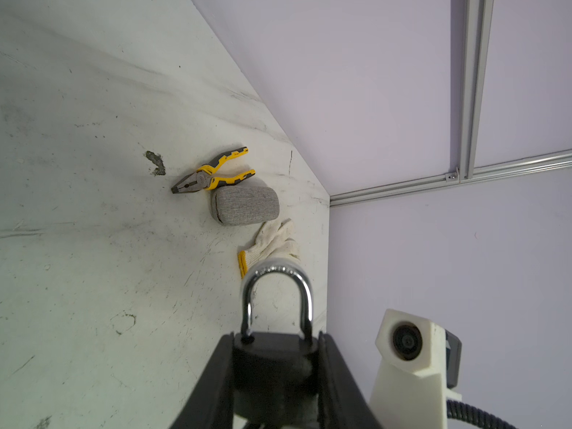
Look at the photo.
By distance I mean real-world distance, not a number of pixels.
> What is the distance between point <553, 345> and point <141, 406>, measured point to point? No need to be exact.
29 inches.
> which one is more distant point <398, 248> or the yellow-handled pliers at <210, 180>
Point <398, 248>.
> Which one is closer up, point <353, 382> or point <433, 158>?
Point <353, 382>.
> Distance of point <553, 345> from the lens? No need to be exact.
21 inches.
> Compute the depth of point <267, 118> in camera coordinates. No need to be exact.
22 inches.
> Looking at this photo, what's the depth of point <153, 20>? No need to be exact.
13 inches.
